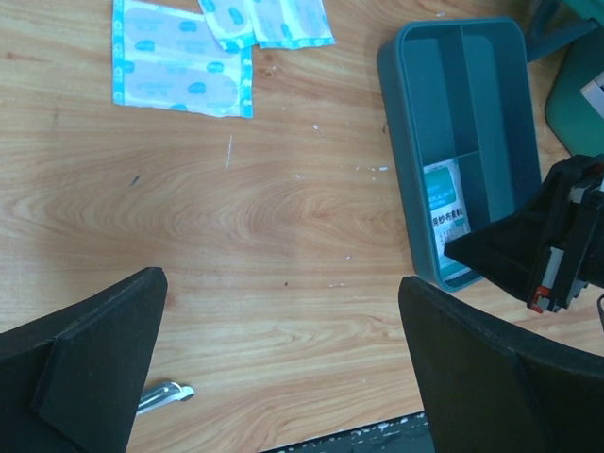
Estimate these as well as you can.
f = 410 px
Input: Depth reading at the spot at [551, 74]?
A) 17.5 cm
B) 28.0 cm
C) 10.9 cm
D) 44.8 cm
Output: D)
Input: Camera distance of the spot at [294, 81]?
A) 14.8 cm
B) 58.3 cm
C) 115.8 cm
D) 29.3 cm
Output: D)
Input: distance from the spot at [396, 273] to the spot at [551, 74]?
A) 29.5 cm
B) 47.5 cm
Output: A)
